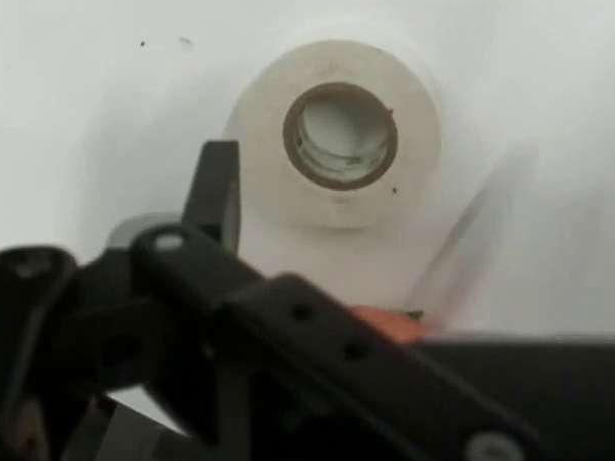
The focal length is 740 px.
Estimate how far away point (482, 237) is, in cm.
22.5
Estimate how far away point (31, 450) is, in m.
0.08
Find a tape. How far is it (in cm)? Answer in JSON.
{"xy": [333, 126], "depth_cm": 22.1}
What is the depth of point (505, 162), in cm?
21.6
